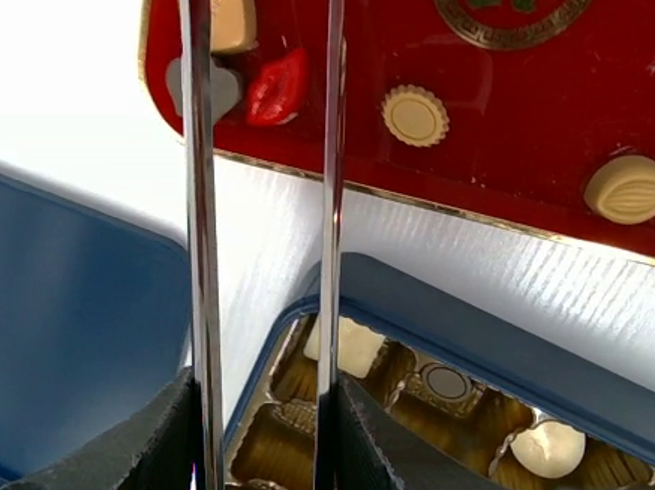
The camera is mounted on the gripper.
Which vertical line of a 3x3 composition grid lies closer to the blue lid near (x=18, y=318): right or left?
left
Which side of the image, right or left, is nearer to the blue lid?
left
